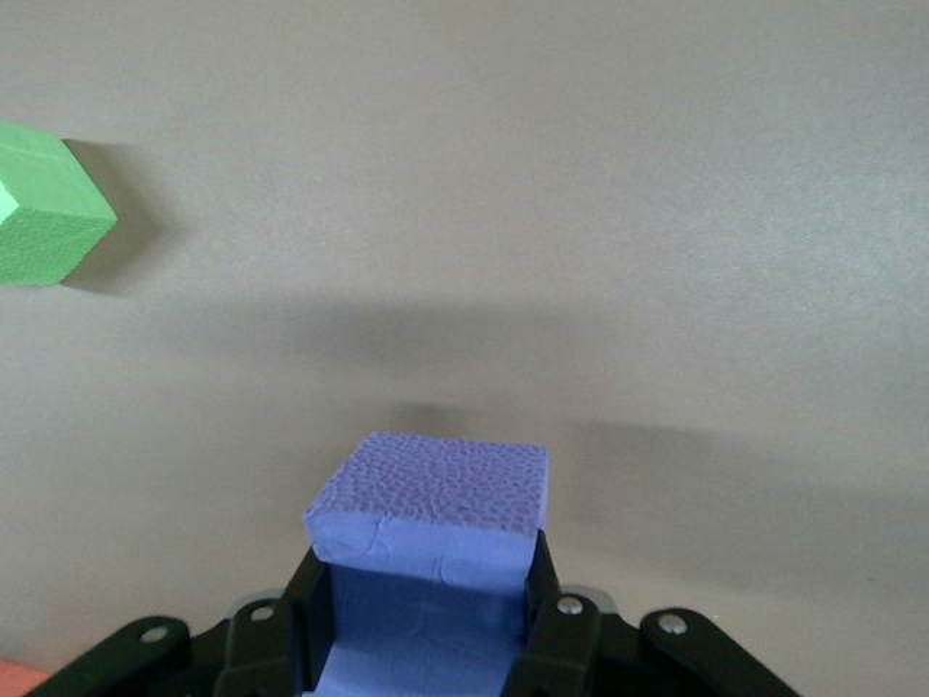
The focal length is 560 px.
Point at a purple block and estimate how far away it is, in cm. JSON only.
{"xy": [430, 508], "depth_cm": 13.5}
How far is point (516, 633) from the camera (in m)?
0.13
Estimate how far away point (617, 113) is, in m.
0.25
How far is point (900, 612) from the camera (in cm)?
25.2
